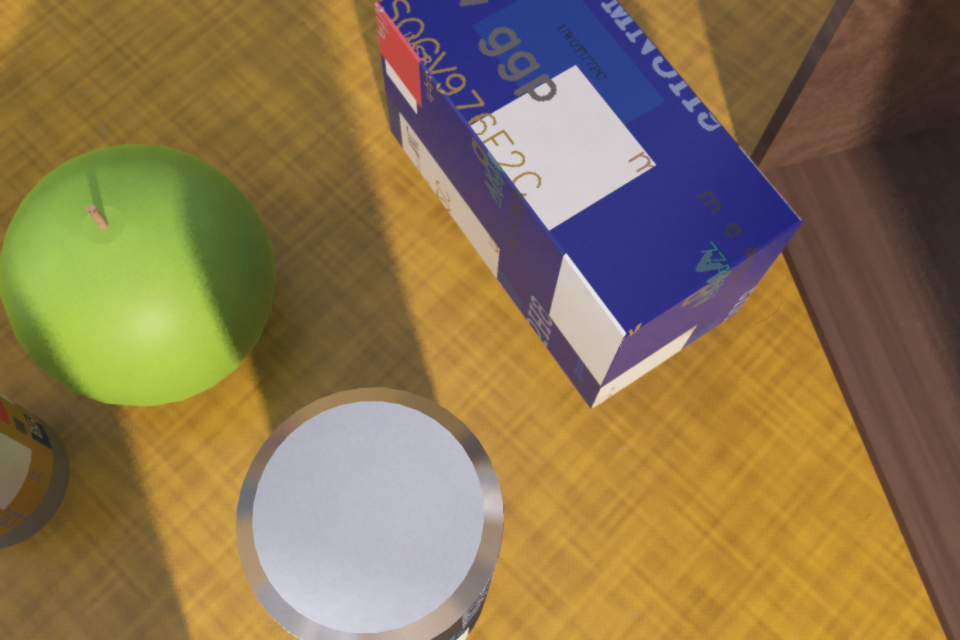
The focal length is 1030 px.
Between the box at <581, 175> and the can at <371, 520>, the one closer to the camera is the can.
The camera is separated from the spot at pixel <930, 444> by 0.339 metres.
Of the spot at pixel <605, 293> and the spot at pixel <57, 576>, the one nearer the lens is the spot at pixel <605, 293>.
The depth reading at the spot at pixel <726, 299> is 0.321 metres.
